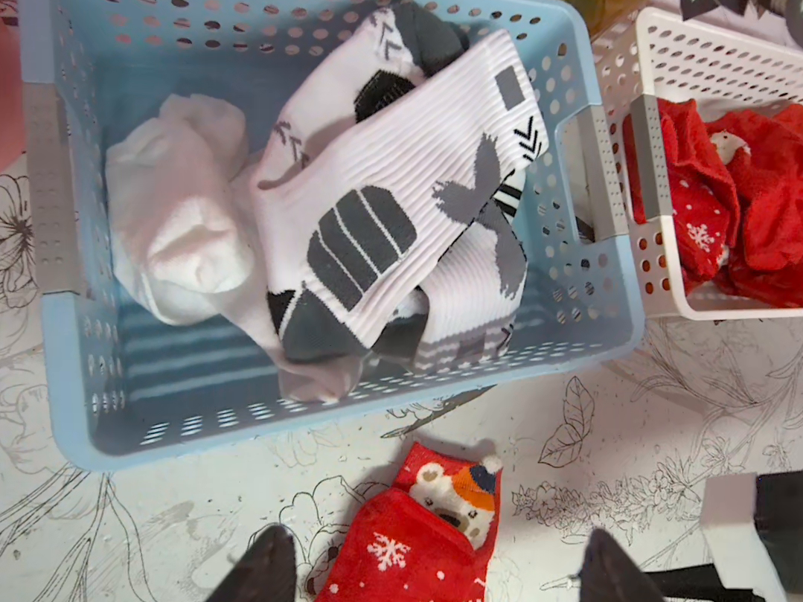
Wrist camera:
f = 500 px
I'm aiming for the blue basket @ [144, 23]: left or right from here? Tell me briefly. That's left.
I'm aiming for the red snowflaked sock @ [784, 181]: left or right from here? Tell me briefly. That's right.
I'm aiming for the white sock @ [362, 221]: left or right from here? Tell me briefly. That's left.
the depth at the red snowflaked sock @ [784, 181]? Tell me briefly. Looks like 395mm.
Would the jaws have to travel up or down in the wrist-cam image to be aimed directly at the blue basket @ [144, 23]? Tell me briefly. The gripper should go up.
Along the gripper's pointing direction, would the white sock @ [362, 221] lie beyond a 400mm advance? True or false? False.
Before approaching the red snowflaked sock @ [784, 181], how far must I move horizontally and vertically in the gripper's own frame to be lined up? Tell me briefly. The gripper should go 273mm right and 29mm down.
